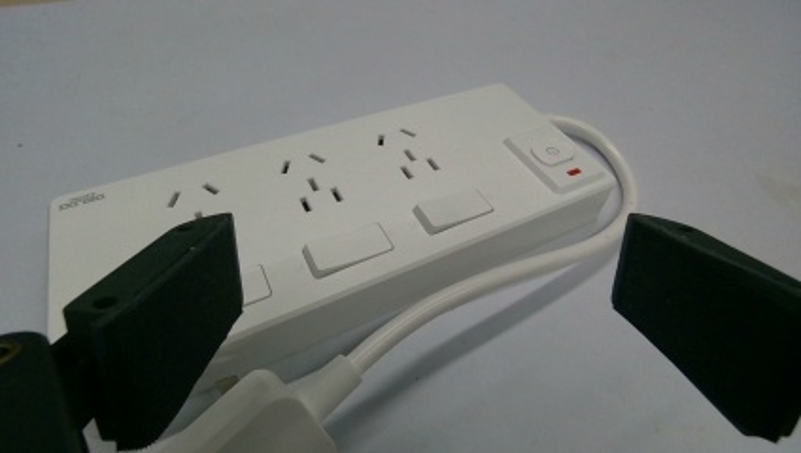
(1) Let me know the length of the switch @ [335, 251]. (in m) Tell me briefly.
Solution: In real life, the switch @ [335, 251] is about 0.029m long.
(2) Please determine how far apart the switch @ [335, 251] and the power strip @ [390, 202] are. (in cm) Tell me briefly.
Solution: The direct distance between the switch @ [335, 251] and the power strip @ [390, 202] works out to 3.1cm.
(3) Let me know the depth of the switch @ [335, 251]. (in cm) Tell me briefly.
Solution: In this image, the depth of the switch @ [335, 251] is roughly 14.2cm.
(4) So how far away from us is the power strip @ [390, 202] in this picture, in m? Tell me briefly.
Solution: The range from the camera to the power strip @ [390, 202] is 0.159m.
